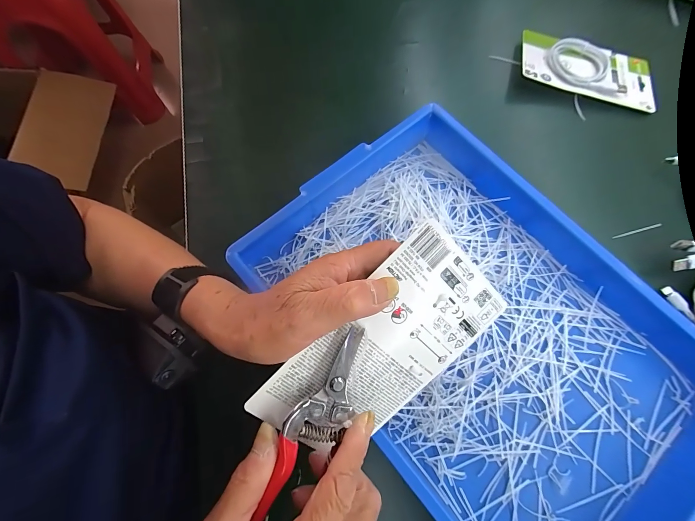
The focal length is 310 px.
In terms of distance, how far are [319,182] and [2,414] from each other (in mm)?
268

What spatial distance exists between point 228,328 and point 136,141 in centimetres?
152.1

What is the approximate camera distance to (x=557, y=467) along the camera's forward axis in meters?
0.281

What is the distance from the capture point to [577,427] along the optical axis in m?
0.290

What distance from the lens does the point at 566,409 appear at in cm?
29.4

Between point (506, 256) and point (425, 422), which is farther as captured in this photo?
point (506, 256)

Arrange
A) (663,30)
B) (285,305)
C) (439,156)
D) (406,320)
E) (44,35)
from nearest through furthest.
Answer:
(285,305) < (406,320) < (439,156) < (663,30) < (44,35)

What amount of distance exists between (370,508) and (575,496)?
0.205 m

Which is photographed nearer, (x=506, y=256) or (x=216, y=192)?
(x=506, y=256)

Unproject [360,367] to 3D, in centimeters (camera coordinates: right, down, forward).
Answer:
(0.9, 7.6, 22.4)

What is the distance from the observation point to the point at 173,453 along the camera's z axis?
0.263 meters

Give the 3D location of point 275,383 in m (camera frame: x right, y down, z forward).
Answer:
(-0.049, 0.083, 0.213)

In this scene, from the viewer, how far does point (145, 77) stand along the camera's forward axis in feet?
3.993

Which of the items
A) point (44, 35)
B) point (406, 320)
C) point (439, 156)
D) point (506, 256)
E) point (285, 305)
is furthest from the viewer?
point (44, 35)

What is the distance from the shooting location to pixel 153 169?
2.512ft

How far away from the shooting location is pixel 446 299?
221mm

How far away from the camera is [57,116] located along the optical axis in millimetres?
1090

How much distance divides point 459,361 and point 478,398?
38 millimetres

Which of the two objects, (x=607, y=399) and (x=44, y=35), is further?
(x=44, y=35)

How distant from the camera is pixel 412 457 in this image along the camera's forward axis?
0.283 m

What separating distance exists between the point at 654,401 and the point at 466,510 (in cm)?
20.5

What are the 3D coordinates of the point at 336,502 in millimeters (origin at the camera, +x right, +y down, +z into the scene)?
(-6, 138, 179)

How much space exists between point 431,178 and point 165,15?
2.184 m
